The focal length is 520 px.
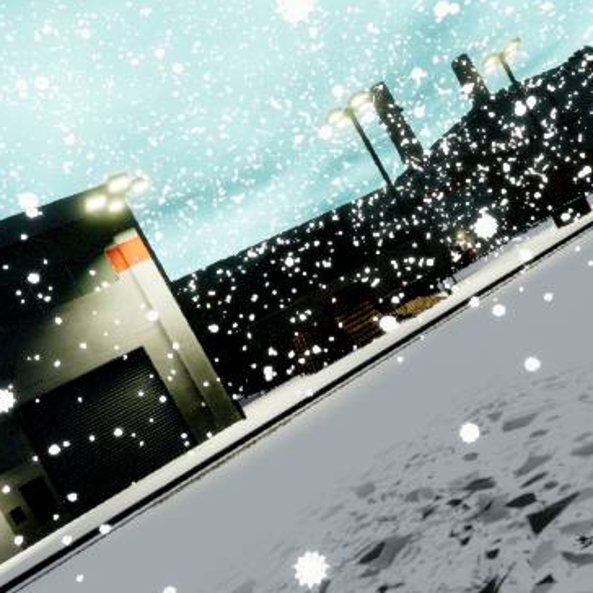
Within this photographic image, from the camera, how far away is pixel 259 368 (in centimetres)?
2897

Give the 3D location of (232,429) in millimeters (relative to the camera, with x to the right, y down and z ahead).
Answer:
(-2294, 4851, 18556)

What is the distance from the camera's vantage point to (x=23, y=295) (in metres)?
20.1

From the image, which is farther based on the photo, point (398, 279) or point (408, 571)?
point (398, 279)

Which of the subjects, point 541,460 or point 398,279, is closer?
point 541,460

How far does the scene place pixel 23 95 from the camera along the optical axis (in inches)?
470

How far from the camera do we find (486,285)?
1902 centimetres

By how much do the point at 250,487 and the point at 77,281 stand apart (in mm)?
14411

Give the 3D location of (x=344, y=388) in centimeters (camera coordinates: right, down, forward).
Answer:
(144, 278, 1521)

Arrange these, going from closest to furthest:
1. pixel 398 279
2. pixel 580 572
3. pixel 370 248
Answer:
pixel 580 572 < pixel 398 279 < pixel 370 248

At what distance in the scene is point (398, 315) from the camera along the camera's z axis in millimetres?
23582

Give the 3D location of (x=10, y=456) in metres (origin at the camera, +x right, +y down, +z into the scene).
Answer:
(-10.01, 5.72, 18.40)

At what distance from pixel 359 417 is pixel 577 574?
7.39m

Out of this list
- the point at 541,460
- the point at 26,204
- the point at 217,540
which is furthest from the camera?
the point at 217,540

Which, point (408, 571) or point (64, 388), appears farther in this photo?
point (64, 388)

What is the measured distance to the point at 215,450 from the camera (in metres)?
15.1

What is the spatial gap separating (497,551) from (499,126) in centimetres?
6642

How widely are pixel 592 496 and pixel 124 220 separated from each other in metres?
20.8

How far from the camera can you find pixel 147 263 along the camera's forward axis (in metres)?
21.5

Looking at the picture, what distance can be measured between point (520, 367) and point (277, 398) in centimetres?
1421

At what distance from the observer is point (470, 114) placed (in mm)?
64294

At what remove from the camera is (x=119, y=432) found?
9.38m

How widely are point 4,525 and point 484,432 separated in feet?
60.2
